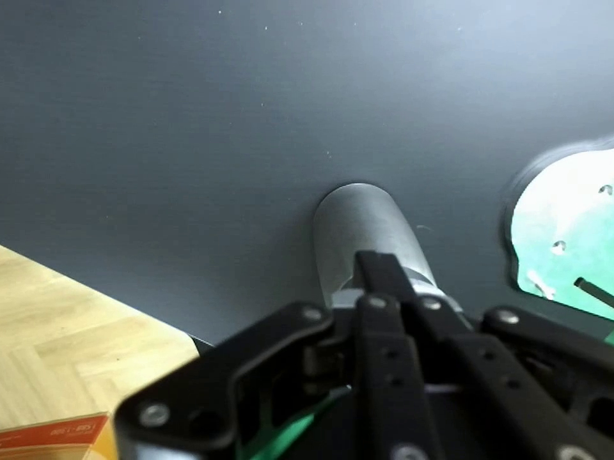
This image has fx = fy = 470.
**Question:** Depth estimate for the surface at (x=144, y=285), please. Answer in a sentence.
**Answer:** The depth of the surface at (x=144, y=285) is 21.2in.

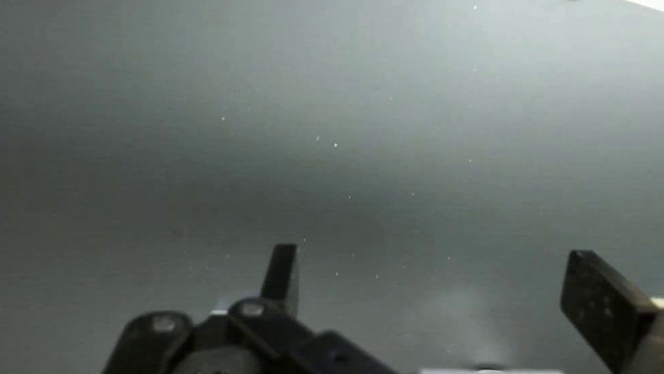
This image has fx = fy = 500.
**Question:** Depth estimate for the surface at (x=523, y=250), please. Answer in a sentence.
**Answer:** The depth of the surface at (x=523, y=250) is 21.8in.

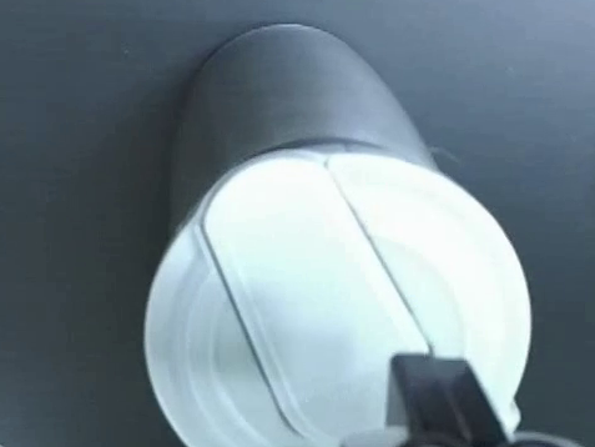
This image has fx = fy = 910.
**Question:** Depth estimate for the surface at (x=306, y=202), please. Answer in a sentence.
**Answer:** The depth of the surface at (x=306, y=202) is 7.5in.

